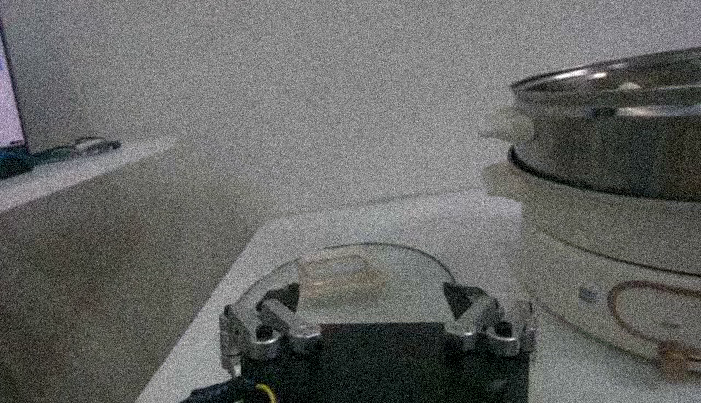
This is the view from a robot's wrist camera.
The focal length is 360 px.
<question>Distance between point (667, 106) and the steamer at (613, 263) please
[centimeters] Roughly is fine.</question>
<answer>12</answer>
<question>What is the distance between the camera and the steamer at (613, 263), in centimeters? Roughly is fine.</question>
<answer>28</answer>
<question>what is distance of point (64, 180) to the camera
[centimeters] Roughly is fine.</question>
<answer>40</answer>
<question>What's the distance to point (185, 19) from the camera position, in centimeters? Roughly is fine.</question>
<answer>65</answer>
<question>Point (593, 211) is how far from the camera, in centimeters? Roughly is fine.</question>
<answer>28</answer>
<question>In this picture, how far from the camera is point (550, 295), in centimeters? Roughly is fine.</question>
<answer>35</answer>
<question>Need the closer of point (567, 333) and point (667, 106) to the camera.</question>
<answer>point (667, 106)</answer>
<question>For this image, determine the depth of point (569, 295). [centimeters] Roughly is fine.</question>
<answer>32</answer>
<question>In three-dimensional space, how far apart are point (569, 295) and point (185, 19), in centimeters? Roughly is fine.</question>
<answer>73</answer>
